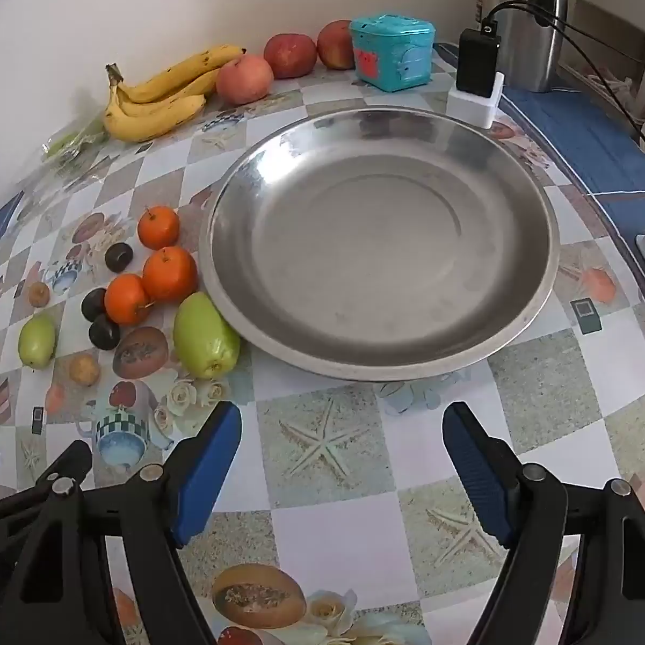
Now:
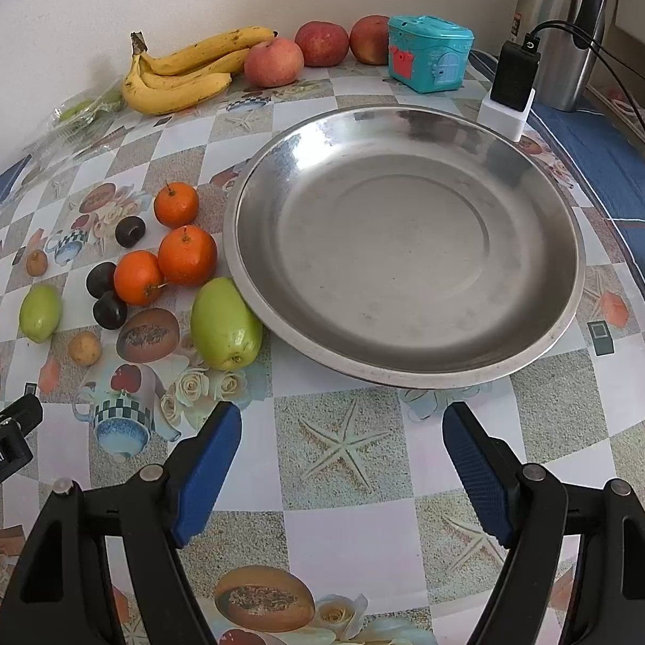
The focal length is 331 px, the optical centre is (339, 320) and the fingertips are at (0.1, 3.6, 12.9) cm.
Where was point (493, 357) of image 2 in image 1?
[468, 343]
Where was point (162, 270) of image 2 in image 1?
[147, 291]
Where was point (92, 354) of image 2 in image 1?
[91, 374]
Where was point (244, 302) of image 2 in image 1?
[219, 314]
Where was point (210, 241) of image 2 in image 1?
[189, 259]
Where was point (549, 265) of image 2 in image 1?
[522, 245]
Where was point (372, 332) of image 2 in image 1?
[347, 331]
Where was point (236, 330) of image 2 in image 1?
[213, 339]
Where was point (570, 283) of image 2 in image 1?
[543, 262]
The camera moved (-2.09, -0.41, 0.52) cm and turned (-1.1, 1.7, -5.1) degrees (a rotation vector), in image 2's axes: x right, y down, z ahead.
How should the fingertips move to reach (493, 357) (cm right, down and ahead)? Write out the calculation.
Same point in image 1: (468, 343)
Lens distortion: too large to triangulate
Estimated depth ≈ 15.3 cm
Right of the camera ≈ 7.8 cm
Down from the camera ≈ 1.8 cm
Offset = (right, down, depth) - fingertips = (7.8, 1.8, 15.3) - (0.1, 3.6, 12.9) = (7.7, -1.8, 2.4) cm
Would the fingertips close on that exact spot? no
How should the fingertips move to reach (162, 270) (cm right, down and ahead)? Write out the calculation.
Same point in image 1: (147, 291)
Lens distortion: too large to triangulate
Estimated depth ≈ 18.5 cm
Right of the camera ≈ -11.1 cm
Down from the camera ≈ -3.1 cm
Offset = (right, down, depth) - fingertips = (-11.1, -3.1, 18.5) - (0.1, 3.6, 12.9) = (-11.2, -6.7, 5.6) cm
Would the fingertips close on that exact spot? no
